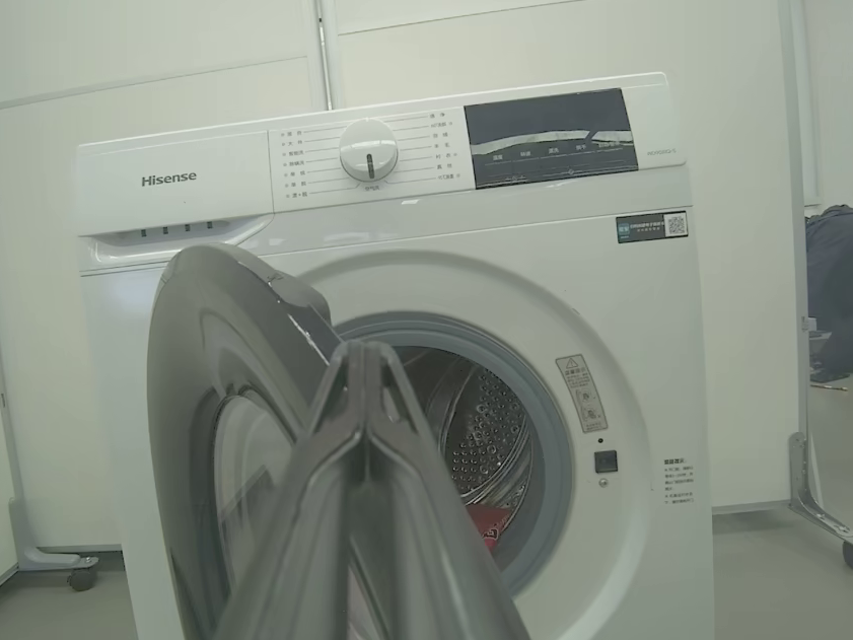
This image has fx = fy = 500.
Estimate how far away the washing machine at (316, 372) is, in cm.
47.2
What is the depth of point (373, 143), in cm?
46.5
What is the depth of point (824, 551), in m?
1.01
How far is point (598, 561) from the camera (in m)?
0.48
